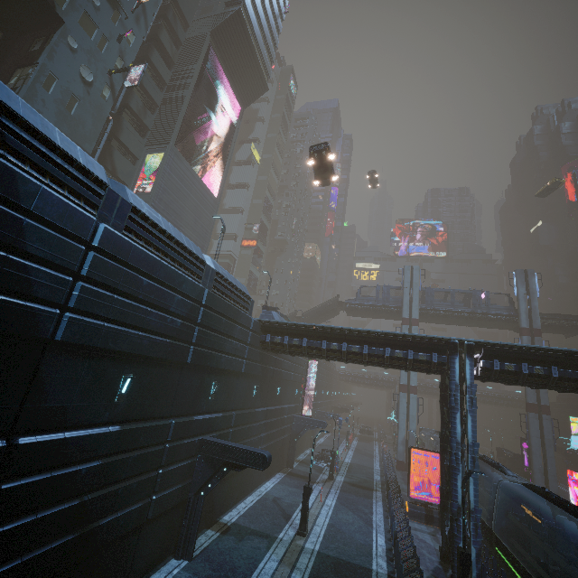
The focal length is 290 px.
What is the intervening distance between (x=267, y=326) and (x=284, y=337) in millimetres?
1404

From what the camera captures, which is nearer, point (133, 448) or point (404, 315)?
point (133, 448)

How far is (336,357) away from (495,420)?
8411 centimetres

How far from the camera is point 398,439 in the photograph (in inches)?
1426

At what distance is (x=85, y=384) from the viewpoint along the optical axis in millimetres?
8703

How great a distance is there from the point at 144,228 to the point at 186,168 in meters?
20.9

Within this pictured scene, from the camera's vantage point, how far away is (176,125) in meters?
27.1

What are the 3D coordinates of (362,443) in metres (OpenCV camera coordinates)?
(12.71, 26.75, 49.91)

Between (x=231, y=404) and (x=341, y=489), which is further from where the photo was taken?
(x=341, y=489)

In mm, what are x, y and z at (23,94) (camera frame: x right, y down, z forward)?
(-15678, -11512, 17094)

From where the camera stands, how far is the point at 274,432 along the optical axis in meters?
25.0

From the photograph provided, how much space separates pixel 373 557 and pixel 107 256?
19.7 meters

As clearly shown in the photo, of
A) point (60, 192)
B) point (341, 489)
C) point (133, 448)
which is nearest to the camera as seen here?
point (60, 192)

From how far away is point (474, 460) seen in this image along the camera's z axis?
50.0ft

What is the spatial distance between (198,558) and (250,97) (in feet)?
150

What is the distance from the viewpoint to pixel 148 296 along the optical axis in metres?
10.6

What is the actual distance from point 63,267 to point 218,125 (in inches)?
1540

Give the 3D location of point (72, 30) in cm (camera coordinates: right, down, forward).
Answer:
(-1454, -1739, 1942)

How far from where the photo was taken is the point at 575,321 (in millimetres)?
36531

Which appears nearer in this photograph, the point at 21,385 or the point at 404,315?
the point at 21,385

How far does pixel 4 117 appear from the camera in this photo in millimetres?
6730

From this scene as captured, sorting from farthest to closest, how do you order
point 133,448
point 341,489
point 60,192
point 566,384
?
point 341,489 > point 566,384 > point 133,448 > point 60,192

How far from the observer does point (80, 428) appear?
880 cm
